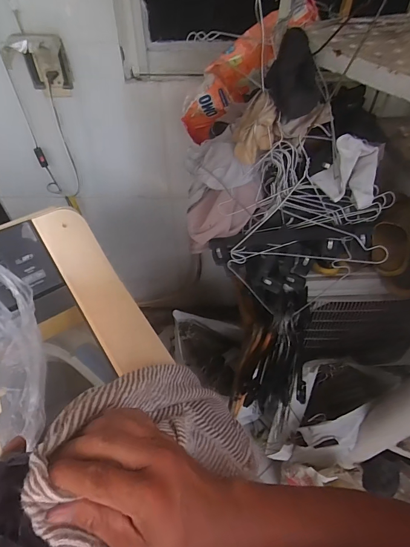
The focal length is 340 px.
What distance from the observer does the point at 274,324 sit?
78.2 centimetres

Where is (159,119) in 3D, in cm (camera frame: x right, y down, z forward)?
(-13.1, -44.9, 100.5)

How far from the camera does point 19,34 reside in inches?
31.11

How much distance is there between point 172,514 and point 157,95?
98.1cm

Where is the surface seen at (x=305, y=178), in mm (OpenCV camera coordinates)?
(181, -171, 621)

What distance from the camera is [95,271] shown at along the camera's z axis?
0.59 m

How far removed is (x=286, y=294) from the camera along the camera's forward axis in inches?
37.49

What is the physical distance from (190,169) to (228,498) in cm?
58.3

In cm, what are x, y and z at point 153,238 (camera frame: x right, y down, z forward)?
(-19.6, -13.3, 131.9)

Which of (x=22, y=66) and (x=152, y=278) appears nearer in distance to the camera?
(x=22, y=66)

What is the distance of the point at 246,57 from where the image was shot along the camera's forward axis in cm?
68.9

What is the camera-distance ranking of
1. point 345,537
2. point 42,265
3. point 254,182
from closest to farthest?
point 345,537, point 42,265, point 254,182

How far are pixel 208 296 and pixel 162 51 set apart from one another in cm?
86.9

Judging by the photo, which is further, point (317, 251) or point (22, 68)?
point (22, 68)

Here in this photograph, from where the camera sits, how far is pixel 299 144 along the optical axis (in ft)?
2.00

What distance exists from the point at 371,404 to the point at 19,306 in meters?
1.07

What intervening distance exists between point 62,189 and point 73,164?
9.5 cm

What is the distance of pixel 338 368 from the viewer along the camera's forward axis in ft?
3.55

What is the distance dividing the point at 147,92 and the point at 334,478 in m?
1.18

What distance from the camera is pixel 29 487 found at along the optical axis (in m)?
0.23

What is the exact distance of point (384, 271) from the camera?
0.92 metres

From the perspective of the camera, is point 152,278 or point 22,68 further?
point 152,278

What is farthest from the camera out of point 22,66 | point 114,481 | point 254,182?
point 22,66
